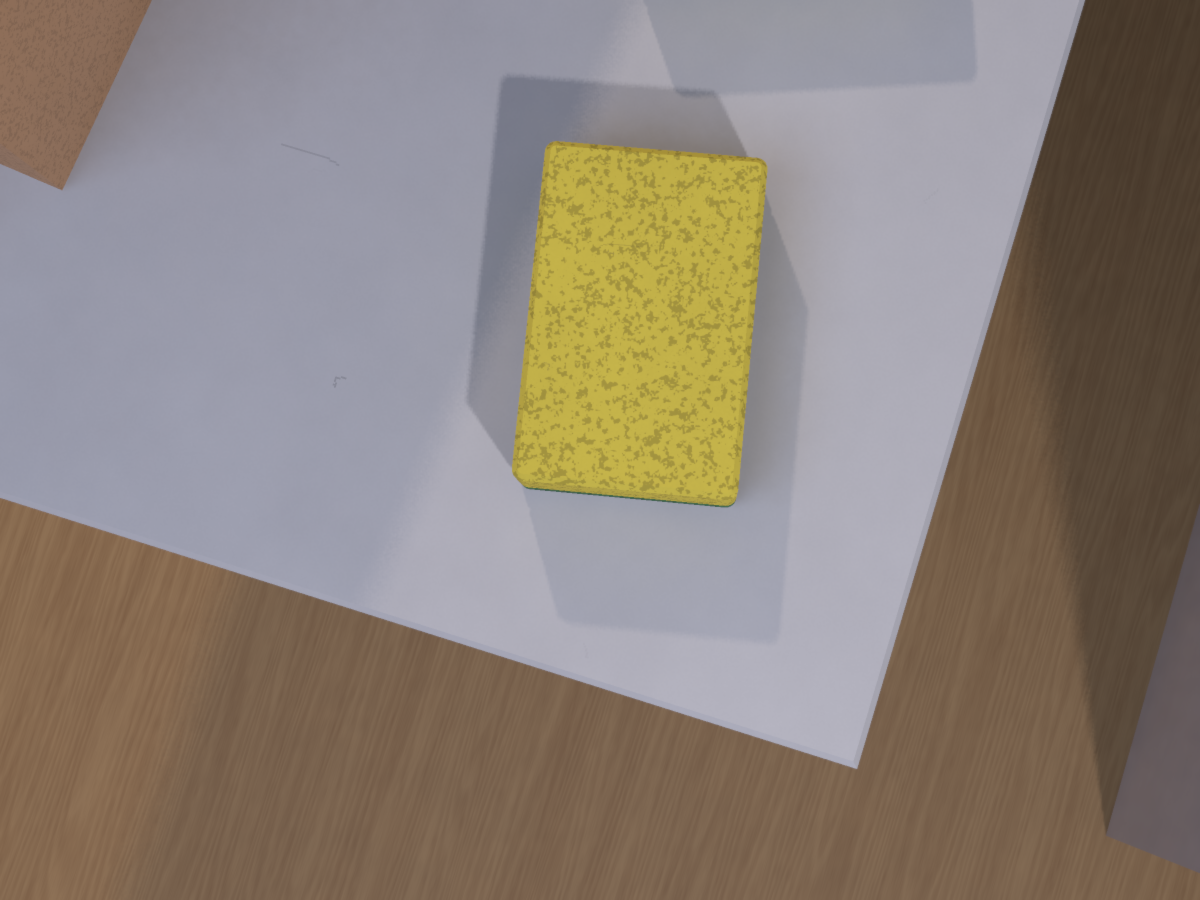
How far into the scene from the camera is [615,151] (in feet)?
2.004

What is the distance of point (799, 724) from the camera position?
61.9 cm

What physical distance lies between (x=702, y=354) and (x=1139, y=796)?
0.852m

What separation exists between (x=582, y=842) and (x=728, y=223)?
887 mm

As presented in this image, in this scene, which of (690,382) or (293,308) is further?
(293,308)

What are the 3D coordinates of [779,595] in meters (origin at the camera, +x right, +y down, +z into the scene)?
(0.058, 0.047, 0.624)

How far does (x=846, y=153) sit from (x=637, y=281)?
0.295 feet

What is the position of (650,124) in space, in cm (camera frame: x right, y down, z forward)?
(1.7, -10.9, 64.4)

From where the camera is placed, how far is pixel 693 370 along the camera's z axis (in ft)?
1.973

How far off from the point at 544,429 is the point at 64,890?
38.20 inches

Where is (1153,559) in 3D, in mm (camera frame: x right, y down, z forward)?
(407, 80, 1418)

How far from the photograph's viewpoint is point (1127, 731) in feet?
4.610

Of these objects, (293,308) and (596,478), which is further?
(293,308)

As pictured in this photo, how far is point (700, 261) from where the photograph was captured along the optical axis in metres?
0.605

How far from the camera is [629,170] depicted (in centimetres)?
61.0

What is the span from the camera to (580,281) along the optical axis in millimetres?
606

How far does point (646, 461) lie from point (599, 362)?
34mm

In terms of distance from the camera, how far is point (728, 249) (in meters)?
0.605

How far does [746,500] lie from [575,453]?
64 mm

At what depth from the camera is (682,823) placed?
4.638 feet
